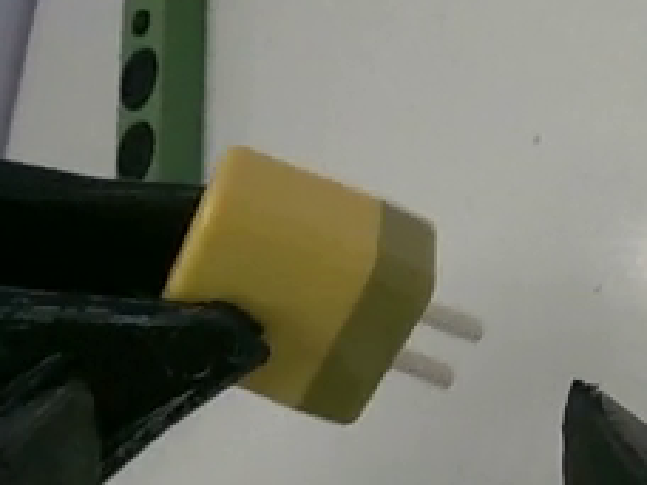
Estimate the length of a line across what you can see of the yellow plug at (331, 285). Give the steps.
Real size ~ 4.3 cm
Edges: (283, 401), (369, 197)
Size in the image = sqrt((369 - 283)**2 + (401 - 197)**2) = 221 px
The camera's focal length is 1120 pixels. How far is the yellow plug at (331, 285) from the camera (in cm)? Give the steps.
Distance = focal length * real size / size in the image = 1120 * 4.3 / 221 = 21.8 cm
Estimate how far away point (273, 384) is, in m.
0.21
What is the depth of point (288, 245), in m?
0.20
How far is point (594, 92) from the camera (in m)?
0.43
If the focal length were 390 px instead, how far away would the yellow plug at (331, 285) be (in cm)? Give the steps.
Distance = focal length * real size / size in the image = 390 * 4.3 / 221 = 7.6 cm
